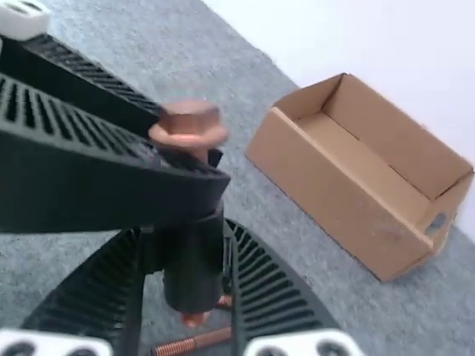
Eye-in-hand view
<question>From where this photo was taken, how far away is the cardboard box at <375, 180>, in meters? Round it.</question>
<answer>0.46 meters</answer>
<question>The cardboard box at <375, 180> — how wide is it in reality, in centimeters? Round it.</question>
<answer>20 centimeters</answer>
